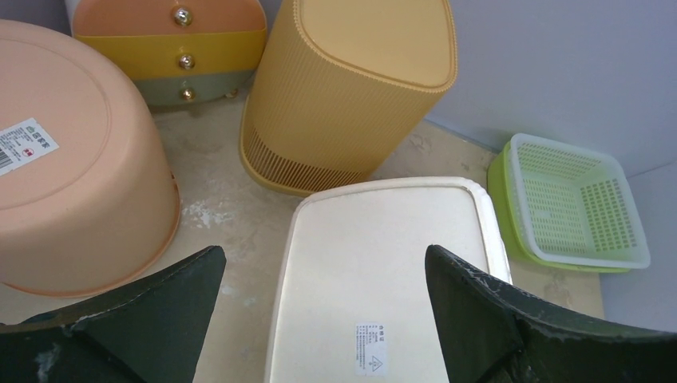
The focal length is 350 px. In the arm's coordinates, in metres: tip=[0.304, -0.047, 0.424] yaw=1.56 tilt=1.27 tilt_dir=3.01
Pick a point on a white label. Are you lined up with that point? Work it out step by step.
White label: at (26, 143)
Going straight down, the gripper lands at: (232, 313)
Offset right in the image: about -0.191 m
Offset up in the image: about 0.103 m
Image right, in the arm's axes = (cos(yaw), sin(yaw)) = (cos(1.56), sin(1.56)) = (0.011, 1.000)
Image up, in the arm's axes = (-sin(yaw), cos(yaw)) = (-1.000, 0.011)
Move = offset right * image right + offset up * image up = -0.191 * (0.011, 1.000) + 0.103 * (-1.000, 0.011) = (-0.105, -0.190) m
Goal = tip + move = (0.304, -0.047) + (-0.105, -0.190) = (0.199, -0.237) m
Length of the move = sqrt((-0.105)^2 + (-0.190)^2) = 0.217 m
Lined up (within 0.02 m)? 0.217 >= 0.02, so no
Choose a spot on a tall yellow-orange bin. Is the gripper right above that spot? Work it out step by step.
Tall yellow-orange bin: at (356, 75)
Going straight down, the gripper lands at: (232, 313)
Offset right in the image: about 0.065 m
Offset up in the image: about 0.211 m
Image right, in the arm's axes = (cos(yaw), sin(yaw)) = (cos(1.56), sin(1.56)) = (0.011, 1.000)
Image up, in the arm's axes = (-sin(yaw), cos(yaw)) = (-1.000, 0.011)
Move = offset right * image right + offset up * image up = 0.065 * (0.011, 1.000) + 0.211 * (-1.000, 0.011) = (-0.210, 0.067) m
Goal = tip + move = (0.304, -0.047) + (-0.210, 0.067) = (0.094, 0.020) m
Length of the move = sqrt((-0.210)^2 + 0.067^2) = 0.220 m
Lined up (within 0.02 m)? 0.220 >= 0.02, so no
